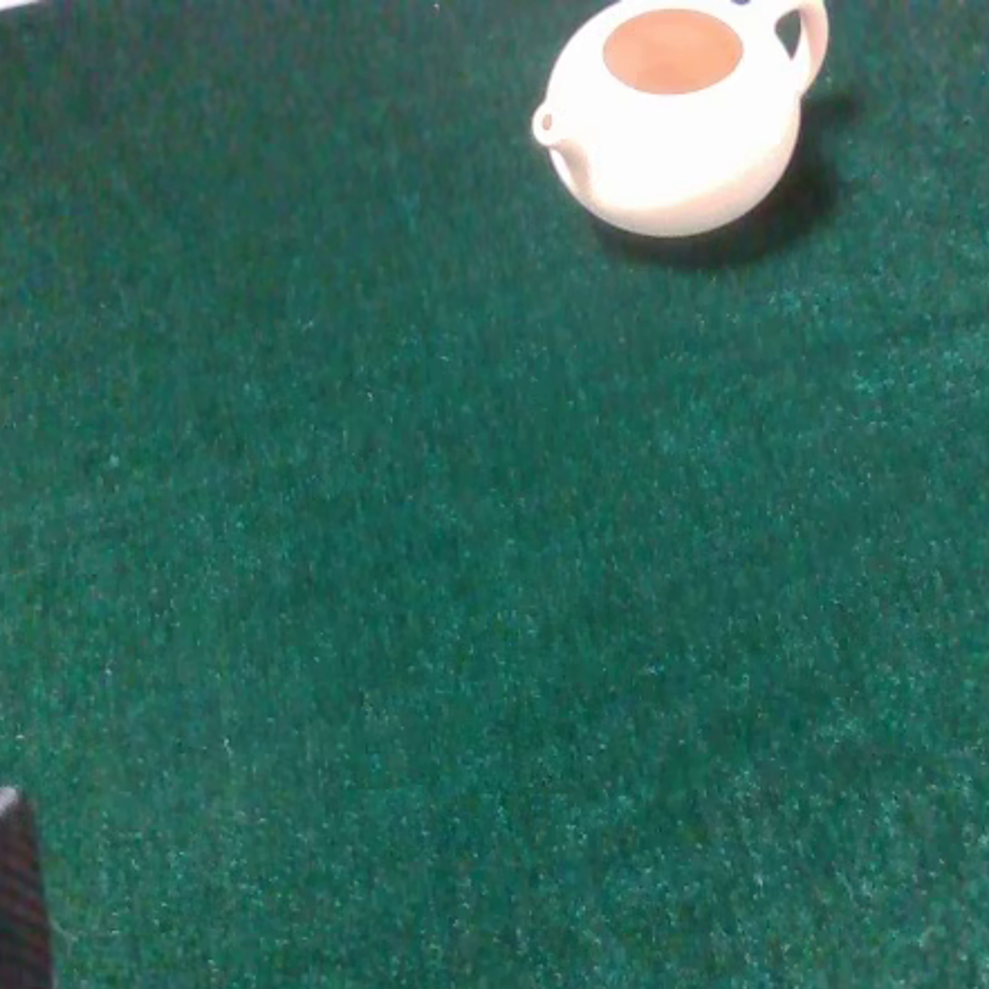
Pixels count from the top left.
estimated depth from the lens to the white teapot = 448 millimetres
